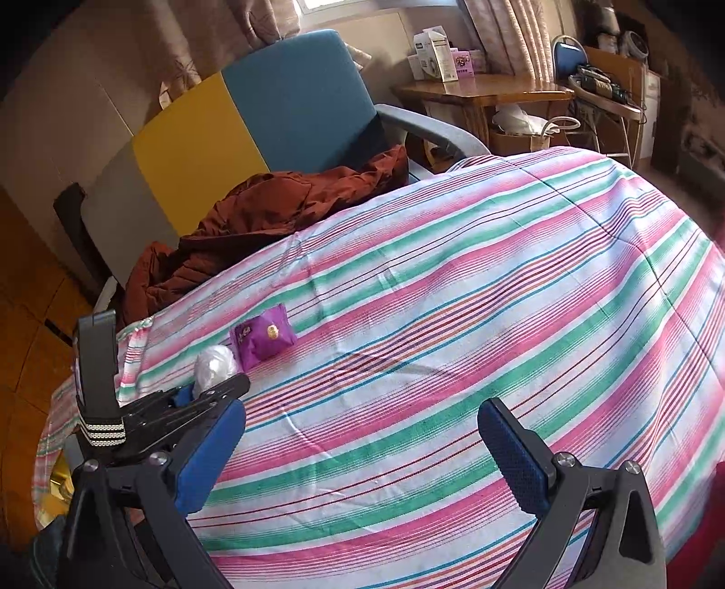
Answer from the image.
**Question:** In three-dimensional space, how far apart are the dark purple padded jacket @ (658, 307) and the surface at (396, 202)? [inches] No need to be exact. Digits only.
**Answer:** not in frame

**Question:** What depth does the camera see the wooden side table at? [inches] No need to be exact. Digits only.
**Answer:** 21

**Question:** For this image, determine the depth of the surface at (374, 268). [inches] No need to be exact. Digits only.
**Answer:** 11

